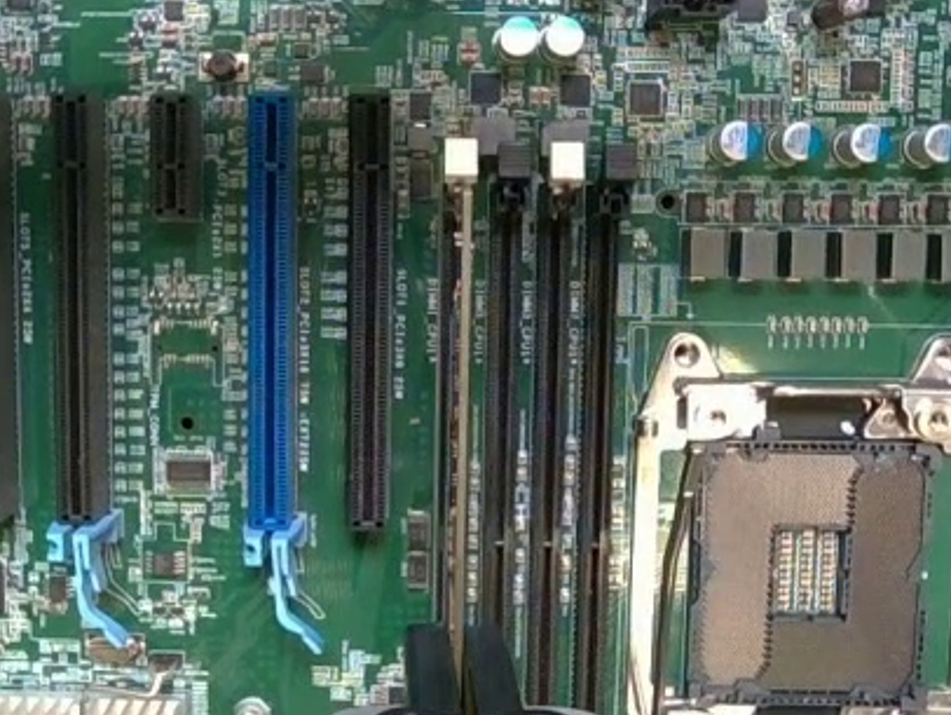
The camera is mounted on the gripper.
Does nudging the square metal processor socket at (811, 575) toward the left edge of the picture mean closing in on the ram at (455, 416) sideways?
yes

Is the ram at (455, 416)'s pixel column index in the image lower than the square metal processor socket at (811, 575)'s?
yes

